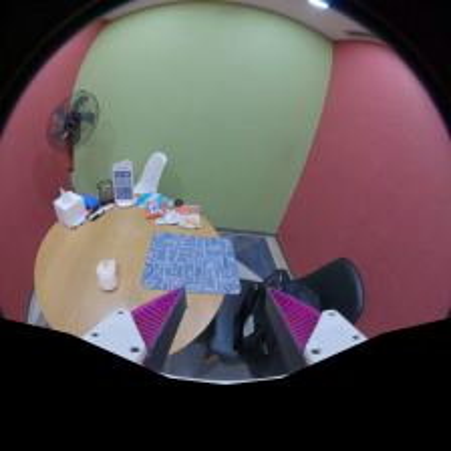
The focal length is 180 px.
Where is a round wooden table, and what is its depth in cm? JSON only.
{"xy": [91, 246], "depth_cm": 48.8}
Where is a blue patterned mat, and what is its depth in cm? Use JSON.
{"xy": [192, 258], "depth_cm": 57.2}
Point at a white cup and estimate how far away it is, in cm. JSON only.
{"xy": [107, 274], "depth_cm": 39.3}
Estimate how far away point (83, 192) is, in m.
1.374
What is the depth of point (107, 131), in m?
1.109
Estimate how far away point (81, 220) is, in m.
0.555
